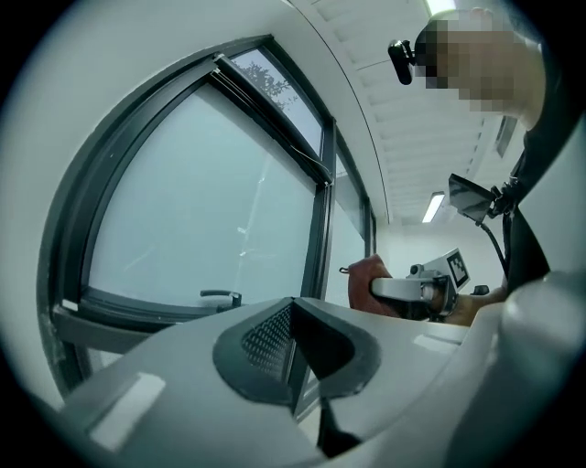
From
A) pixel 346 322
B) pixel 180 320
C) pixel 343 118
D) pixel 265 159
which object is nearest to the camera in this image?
pixel 346 322

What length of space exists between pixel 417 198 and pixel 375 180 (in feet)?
4.18

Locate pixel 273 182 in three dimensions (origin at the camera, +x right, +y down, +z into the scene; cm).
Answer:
(-9.0, -22.2, 59.8)

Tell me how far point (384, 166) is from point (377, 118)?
0.75 m

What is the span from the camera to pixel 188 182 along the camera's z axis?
1.078 ft

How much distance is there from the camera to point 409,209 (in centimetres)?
270.4

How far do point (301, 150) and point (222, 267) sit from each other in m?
0.64

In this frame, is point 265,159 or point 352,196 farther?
point 352,196

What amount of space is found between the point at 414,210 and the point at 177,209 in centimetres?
405.0

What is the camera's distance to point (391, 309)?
16.4 cm

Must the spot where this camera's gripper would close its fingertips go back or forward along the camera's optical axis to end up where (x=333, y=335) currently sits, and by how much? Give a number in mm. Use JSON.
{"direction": "back", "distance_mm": 46}

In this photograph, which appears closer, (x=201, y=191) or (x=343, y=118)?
(x=201, y=191)

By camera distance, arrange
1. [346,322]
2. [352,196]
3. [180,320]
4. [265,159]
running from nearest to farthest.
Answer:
[346,322] < [180,320] < [265,159] < [352,196]

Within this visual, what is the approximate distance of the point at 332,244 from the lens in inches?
42.46

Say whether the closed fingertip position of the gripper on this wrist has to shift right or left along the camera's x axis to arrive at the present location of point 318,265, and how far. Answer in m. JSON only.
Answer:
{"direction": "right", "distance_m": 0.125}

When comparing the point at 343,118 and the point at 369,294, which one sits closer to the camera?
the point at 369,294

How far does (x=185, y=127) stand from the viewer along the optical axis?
300mm

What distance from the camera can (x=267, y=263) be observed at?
0.55 metres

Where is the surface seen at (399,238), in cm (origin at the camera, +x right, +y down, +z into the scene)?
(273.6, 17.1, 304.5)

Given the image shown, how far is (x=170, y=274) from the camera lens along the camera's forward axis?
0.29m

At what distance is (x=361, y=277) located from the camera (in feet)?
0.62

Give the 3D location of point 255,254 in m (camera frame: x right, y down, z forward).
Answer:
(-0.144, 0.087, 0.506)

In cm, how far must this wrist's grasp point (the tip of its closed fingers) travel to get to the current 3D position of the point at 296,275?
61.2

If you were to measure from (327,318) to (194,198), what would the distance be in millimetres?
435

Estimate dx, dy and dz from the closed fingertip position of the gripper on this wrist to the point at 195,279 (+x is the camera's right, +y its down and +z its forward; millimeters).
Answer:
(-290, 85, 228)

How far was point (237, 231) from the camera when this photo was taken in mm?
457

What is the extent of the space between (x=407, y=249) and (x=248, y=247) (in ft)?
12.75
